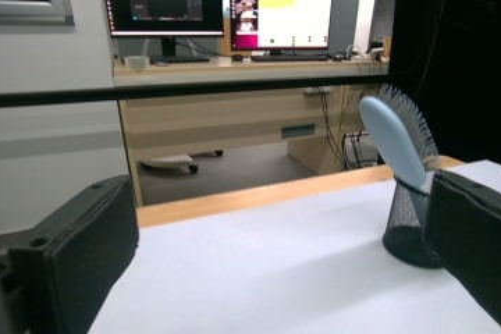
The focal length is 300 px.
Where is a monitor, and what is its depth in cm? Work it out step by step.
Position in the image: (276, 25)
Edges: (231, 27), (329, 27)
Size in the image = 329 - 231 = 98 px
Actual size ≈ 60.0 cm
Depth = focal length × actual size / size in the image = 300 × 60.0 / 98 = 183.7 cm
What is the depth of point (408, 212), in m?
0.351
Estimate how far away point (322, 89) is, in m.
1.624
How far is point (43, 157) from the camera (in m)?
1.264
